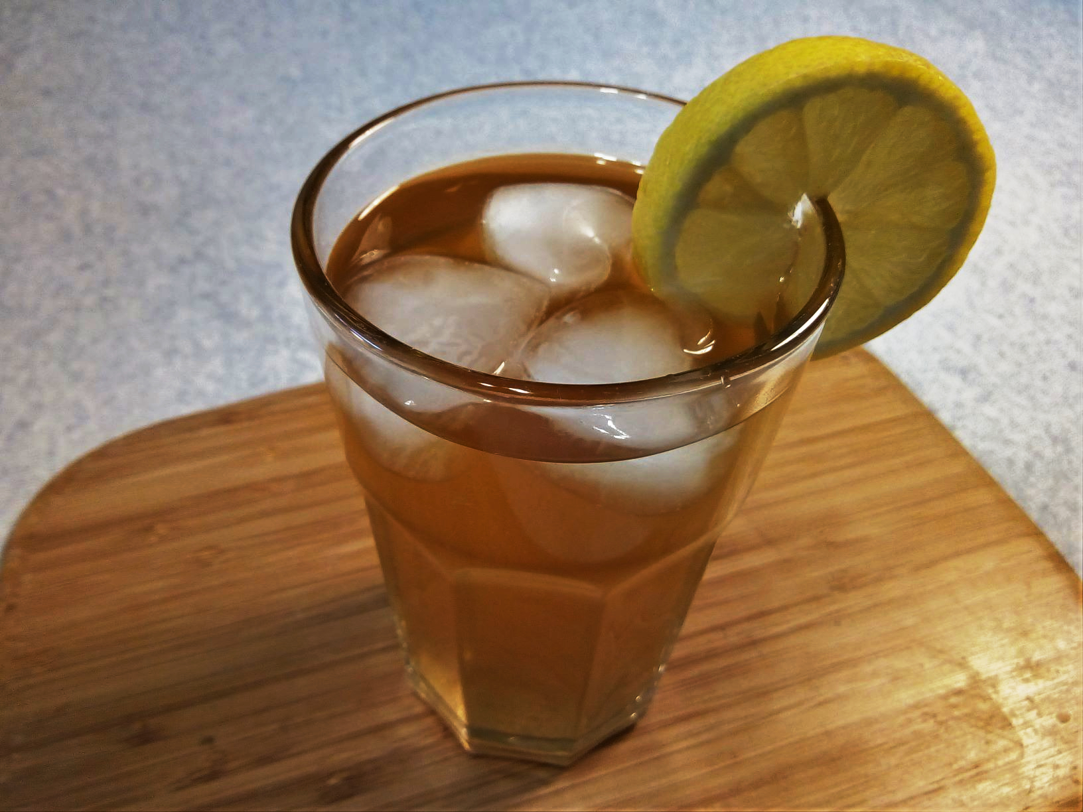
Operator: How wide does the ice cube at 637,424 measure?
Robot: ~3.2 centimeters
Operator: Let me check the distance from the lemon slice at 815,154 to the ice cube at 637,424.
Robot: ~5.5 centimeters
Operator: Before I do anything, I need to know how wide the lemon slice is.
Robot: ~6.1 centimeters
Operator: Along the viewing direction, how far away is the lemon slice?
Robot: ~25.2 centimeters
